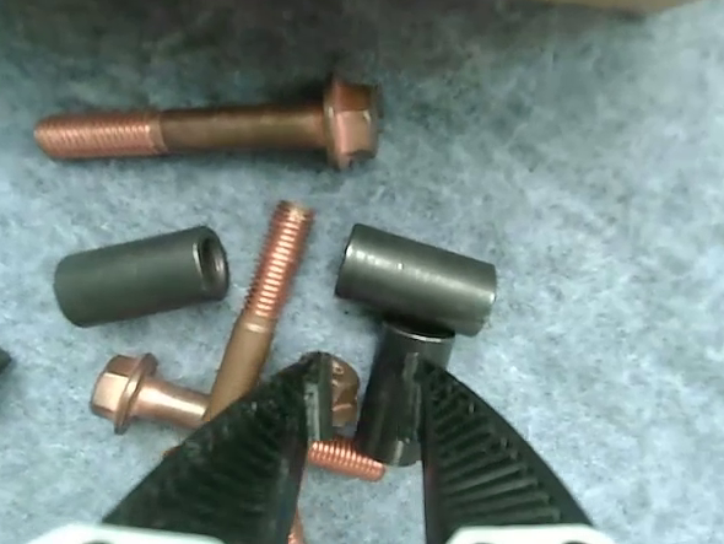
Would you say the point at column 263, row 138 sits under 29 centimetres away from the camera? Format: JSON
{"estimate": true}

Based on this photo, what's the distance between the point at column 216, row 292 and the point at column 551, row 143? Use cm. Format: JSON
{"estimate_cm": 8.3}

Report the depth value at the point at column 600, row 38. Use cm. Format: JSON
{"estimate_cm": 11.9}

The point at column 551, row 143 — depth? Use cm. Format: JSON
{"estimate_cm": 12.5}

How much distance separates the camera from the point at column 610, row 415? Use cm. Format: JSON
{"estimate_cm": 14.4}

The point at column 477, row 403 vs the point at column 76, row 189: is the first one nearer the camera? Format: JSON
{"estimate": true}

Find the depth of the point at column 216, row 292. Use cm. Format: JSON
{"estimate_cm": 12.6}

